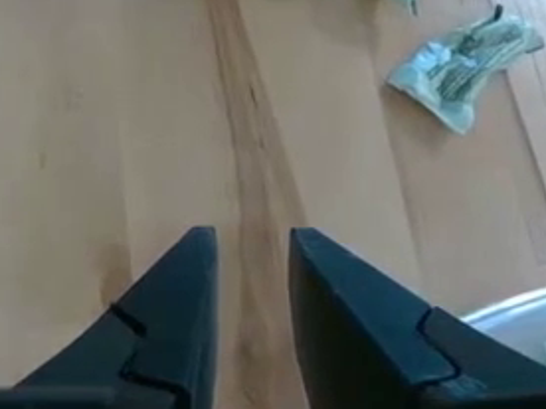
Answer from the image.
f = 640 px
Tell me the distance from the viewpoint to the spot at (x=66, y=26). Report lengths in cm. 18.6 cm.
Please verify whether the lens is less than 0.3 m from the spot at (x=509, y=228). Yes.
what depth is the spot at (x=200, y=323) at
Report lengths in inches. 2.9 in.
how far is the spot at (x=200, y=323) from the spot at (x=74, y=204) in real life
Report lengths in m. 0.111 m.
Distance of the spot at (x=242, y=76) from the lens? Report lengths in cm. 20.2 cm.
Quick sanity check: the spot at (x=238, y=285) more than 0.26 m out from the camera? No.
